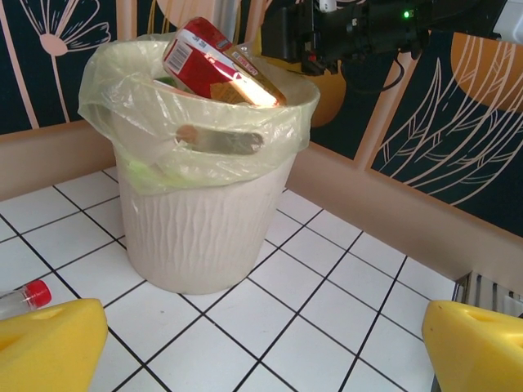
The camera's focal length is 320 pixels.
**Question:** Which way is the liner at (x=123, y=123) from the fingertips, left or right, and how far?
**Answer:** left 132 millimeters

**Question:** how much further does the gripper need to advance to be level with the liner at (x=123, y=123)
**Answer:** around 233 millimeters

